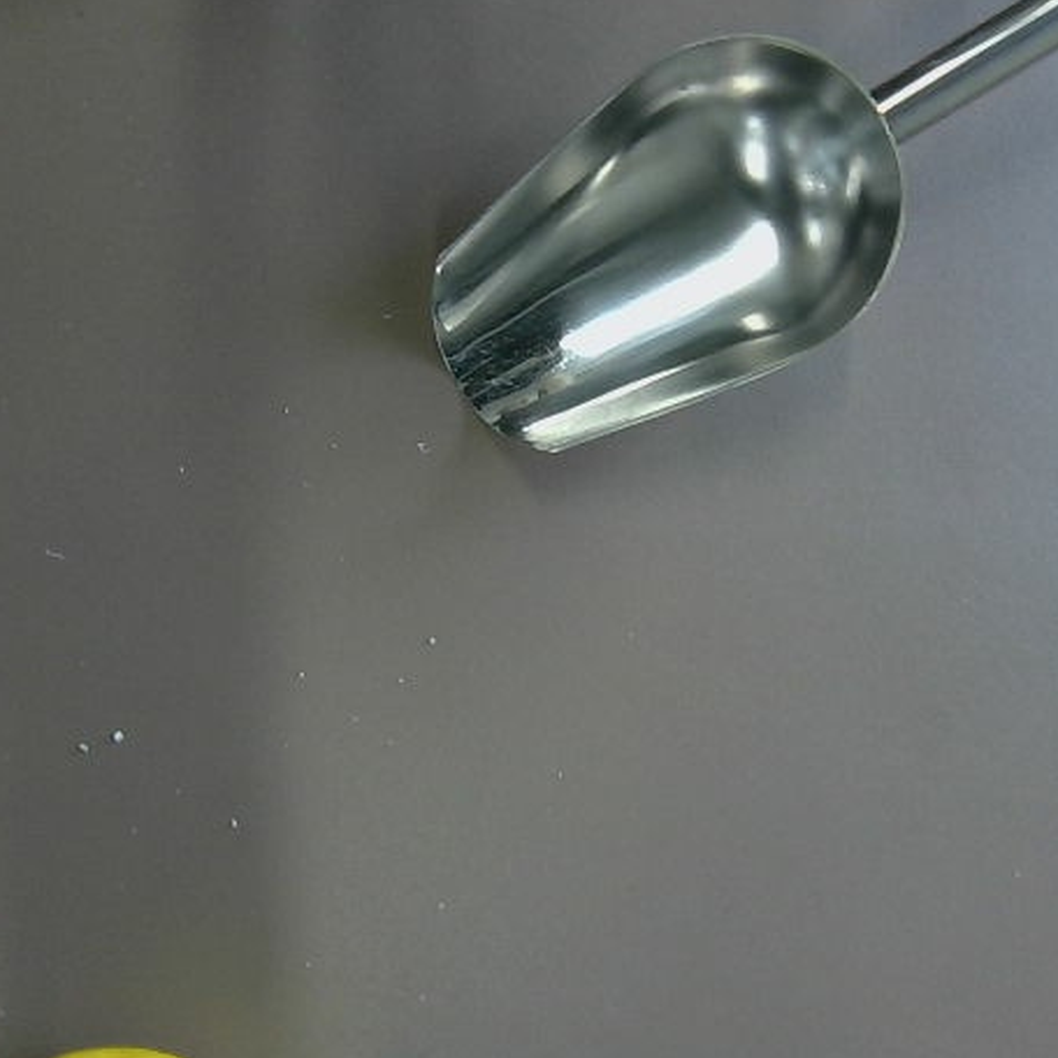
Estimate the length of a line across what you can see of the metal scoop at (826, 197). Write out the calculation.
Real size ≈ 8.6 cm
Edges: (730, 38), (878, 284)
Apparent size = √((878 − 730)² + (284 − 38)²) = 287 px
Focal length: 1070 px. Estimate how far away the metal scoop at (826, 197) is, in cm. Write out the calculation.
Distance = focal length × real size / apparent size = 1070 × 8.6 / 287 = 32.1 cm
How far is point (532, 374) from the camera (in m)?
0.339
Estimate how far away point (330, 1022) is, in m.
0.349
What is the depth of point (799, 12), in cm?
36.0
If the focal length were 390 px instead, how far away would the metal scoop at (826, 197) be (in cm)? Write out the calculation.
Distance = focal length × real size / apparent size = 390 × 8.6 / 287 = 11.7 cm
